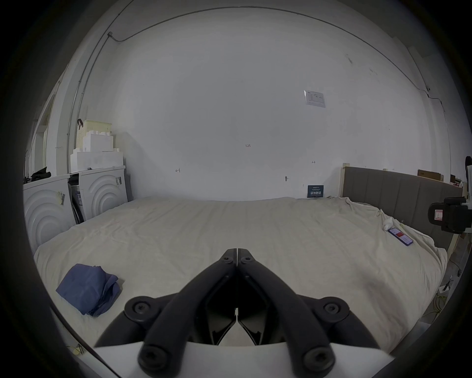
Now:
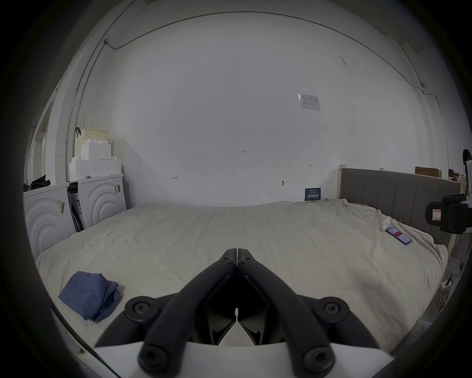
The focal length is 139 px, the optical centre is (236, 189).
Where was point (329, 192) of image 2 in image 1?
[332, 190]
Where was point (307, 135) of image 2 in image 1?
[312, 132]
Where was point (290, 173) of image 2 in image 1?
[294, 169]
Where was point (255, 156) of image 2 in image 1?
[259, 150]
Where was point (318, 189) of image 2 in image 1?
[321, 186]
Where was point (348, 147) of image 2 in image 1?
[352, 145]
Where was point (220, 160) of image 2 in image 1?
[224, 153]
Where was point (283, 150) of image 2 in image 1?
[288, 146]
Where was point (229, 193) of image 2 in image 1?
[232, 187]
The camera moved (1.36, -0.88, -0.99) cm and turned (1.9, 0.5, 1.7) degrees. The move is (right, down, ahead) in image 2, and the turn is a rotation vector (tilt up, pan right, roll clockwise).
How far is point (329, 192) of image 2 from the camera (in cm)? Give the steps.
Match in image 1: (332, 190)
Lens distortion: too large to triangulate
Depth by eye ≈ 118.7 cm
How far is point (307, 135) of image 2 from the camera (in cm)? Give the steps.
Match in image 1: (312, 132)
Lens distortion: too large to triangulate
Depth by eye ≈ 111.5 cm
